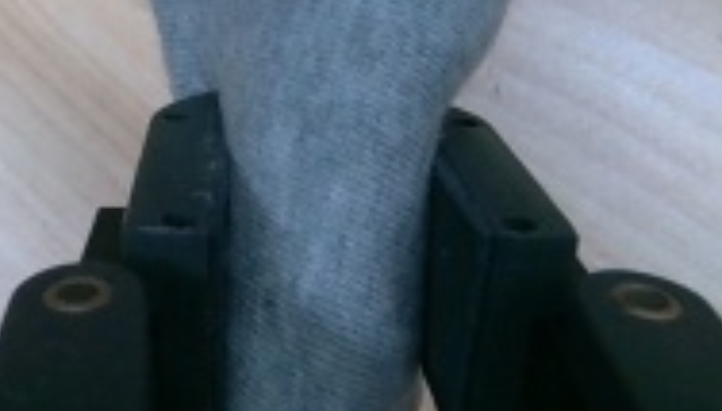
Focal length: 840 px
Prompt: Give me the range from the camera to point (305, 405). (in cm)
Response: 8.7

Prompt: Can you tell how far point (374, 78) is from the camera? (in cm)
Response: 8.4

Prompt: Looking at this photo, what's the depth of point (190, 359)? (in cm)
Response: 7.8

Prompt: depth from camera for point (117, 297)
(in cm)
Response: 6.9

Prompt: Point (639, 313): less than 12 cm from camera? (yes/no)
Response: Yes

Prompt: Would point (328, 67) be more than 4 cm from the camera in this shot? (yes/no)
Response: Yes

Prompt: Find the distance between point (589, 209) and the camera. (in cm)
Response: 20.7

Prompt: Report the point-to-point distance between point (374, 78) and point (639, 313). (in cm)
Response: 3.2

